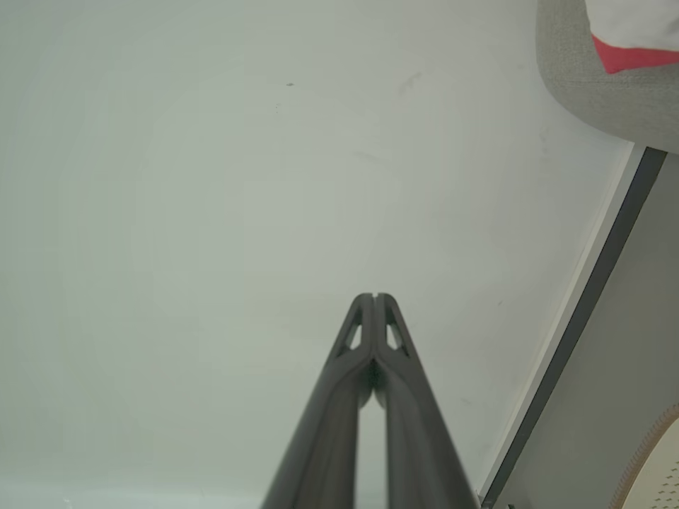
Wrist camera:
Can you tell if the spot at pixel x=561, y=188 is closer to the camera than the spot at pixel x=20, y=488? yes
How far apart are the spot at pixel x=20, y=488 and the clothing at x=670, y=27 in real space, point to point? 59.0 inches
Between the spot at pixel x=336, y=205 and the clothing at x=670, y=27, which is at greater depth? the spot at pixel x=336, y=205
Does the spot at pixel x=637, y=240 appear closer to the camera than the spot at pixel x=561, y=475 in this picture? yes
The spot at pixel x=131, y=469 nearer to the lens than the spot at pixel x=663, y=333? no
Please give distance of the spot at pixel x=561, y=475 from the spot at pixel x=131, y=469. 41.4 inches
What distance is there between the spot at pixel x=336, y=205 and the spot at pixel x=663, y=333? 22.2 inches
